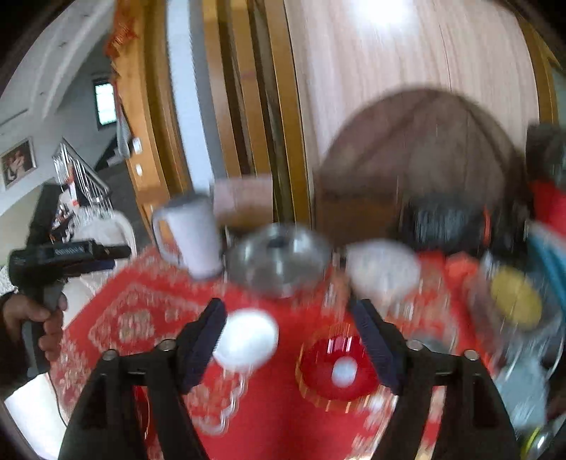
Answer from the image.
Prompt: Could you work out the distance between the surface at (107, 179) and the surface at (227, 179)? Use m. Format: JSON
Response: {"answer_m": 2.969}

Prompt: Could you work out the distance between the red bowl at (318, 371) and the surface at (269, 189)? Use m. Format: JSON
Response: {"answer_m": 0.884}

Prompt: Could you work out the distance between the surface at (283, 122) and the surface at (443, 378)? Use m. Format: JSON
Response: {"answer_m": 1.014}

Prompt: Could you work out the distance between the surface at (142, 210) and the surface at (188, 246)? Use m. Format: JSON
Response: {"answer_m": 1.133}

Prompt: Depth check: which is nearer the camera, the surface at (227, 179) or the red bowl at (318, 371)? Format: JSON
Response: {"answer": "red bowl at (318, 371)"}

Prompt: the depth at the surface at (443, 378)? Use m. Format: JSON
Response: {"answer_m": 0.060}

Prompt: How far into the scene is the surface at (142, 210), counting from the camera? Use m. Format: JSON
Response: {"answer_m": 1.326}

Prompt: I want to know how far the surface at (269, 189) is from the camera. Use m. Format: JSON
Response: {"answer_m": 1.061}

